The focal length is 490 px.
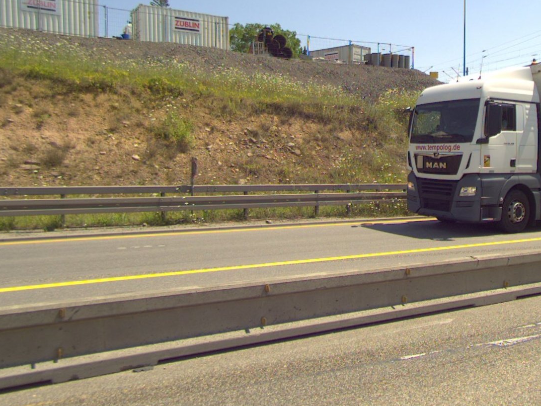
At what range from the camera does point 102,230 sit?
10.3 m

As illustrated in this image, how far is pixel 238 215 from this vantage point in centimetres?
1241

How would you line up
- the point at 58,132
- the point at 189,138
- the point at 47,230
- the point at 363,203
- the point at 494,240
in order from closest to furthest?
the point at 494,240 → the point at 47,230 → the point at 363,203 → the point at 58,132 → the point at 189,138

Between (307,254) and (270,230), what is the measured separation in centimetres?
258

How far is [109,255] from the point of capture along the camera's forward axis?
7941 mm

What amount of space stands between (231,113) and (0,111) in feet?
24.1

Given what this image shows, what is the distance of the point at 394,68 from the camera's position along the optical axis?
1435 inches

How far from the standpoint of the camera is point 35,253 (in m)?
8.10

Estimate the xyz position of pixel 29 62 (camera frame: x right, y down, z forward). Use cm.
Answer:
(-811, -464, 1761)

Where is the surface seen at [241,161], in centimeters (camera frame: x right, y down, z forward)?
(-96, -137, 1703)

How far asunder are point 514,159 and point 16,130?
14.2 m

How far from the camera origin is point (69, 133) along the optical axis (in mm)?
16139

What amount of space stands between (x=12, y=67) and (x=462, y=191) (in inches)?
595

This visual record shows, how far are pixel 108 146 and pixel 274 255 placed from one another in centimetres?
996

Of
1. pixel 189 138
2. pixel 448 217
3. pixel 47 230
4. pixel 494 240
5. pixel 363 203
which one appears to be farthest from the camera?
pixel 189 138

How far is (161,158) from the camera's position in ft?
53.4

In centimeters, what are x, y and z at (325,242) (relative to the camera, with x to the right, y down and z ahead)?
(103, 69, 901)

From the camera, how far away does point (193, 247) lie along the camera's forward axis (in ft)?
28.2

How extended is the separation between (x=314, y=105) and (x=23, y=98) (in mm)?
10460

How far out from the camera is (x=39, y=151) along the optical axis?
1522 centimetres

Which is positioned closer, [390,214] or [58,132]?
[390,214]

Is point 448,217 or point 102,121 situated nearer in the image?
point 448,217

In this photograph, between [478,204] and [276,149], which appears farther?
[276,149]
